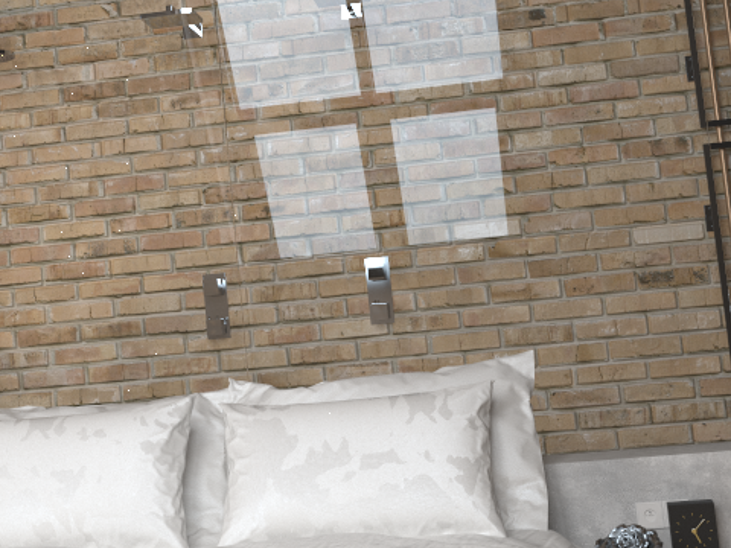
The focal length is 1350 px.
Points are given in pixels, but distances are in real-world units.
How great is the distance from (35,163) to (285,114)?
0.80m

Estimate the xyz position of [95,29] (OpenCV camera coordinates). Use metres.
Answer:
(-0.84, -0.76, 4.14)

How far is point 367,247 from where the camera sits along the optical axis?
404 cm

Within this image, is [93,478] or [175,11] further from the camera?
[175,11]

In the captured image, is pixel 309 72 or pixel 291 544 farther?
pixel 309 72

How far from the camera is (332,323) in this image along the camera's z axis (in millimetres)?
4047

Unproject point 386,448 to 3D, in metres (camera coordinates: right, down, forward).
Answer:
(0.05, 0.43, 3.44)

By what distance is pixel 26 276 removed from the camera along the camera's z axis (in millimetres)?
4142

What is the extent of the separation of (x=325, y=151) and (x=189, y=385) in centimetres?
82

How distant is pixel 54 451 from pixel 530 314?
142cm

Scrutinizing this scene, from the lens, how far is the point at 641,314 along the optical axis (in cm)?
396

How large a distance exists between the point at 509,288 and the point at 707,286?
1.83ft

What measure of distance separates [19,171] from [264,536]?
4.84ft

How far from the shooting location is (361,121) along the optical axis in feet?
13.3

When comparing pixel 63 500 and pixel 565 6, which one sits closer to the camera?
pixel 63 500

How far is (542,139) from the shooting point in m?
4.00

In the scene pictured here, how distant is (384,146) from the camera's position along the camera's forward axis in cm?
404

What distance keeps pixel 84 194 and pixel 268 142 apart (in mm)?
599

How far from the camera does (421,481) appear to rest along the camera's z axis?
3384 mm

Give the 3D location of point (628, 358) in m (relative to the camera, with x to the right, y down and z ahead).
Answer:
(0.75, 0.24, 3.97)

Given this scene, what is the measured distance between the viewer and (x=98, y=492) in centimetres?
347
